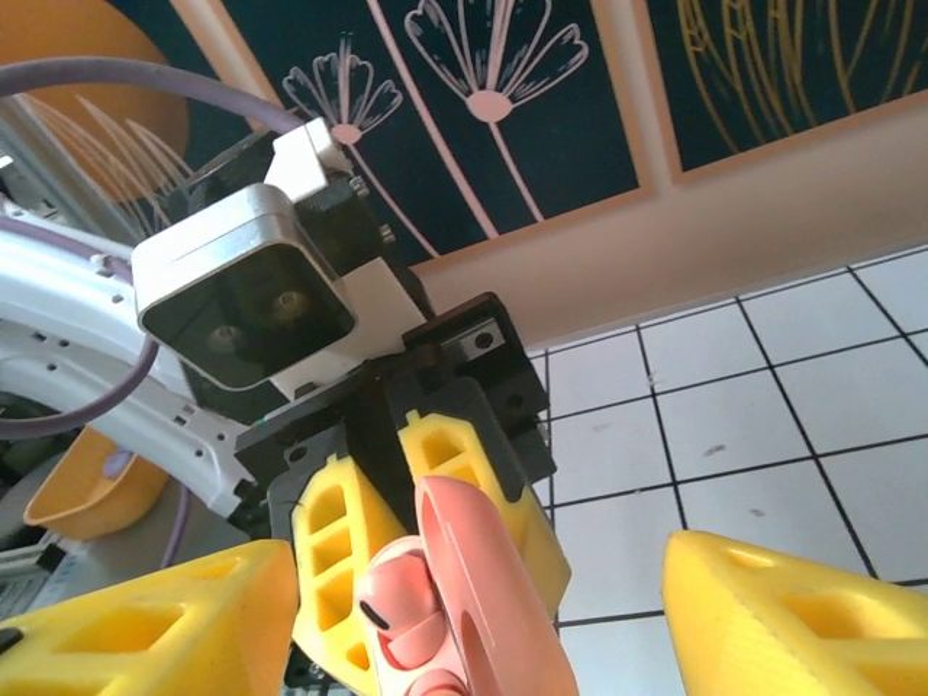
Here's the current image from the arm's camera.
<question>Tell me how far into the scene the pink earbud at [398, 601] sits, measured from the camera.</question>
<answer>11.3 cm</answer>
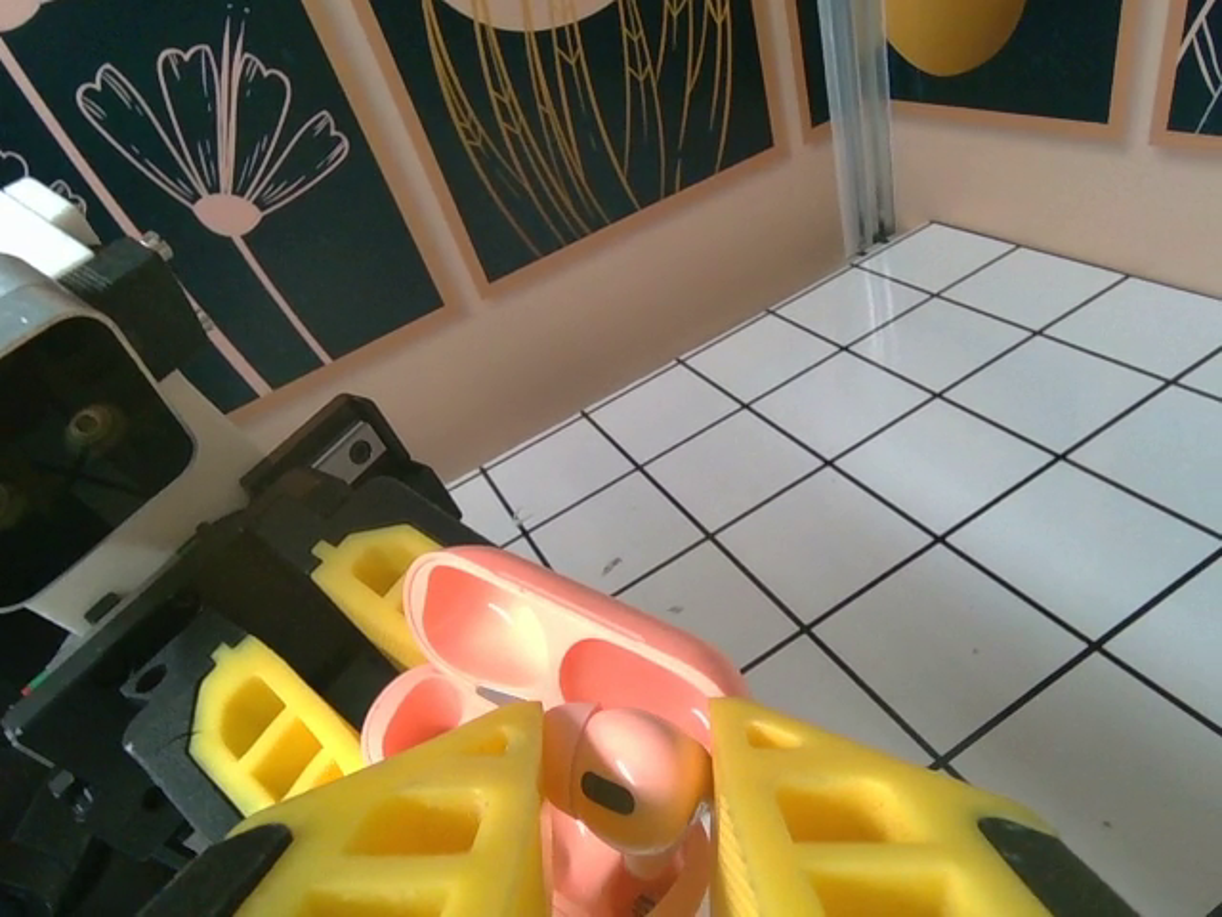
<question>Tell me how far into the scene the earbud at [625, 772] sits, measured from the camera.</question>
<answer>8.1 cm</answer>
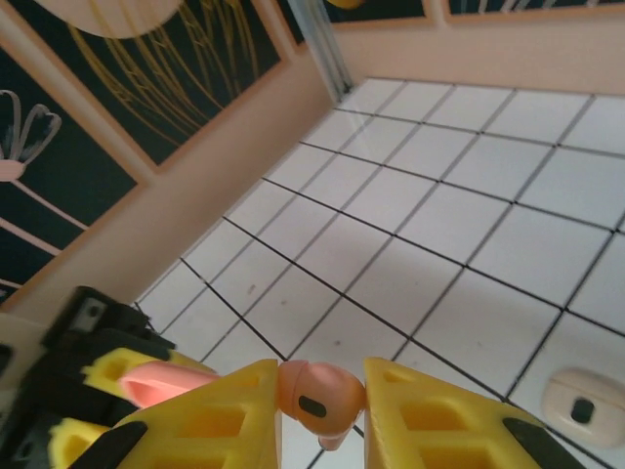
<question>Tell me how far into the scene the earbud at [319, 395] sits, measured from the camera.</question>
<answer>8.1 cm</answer>
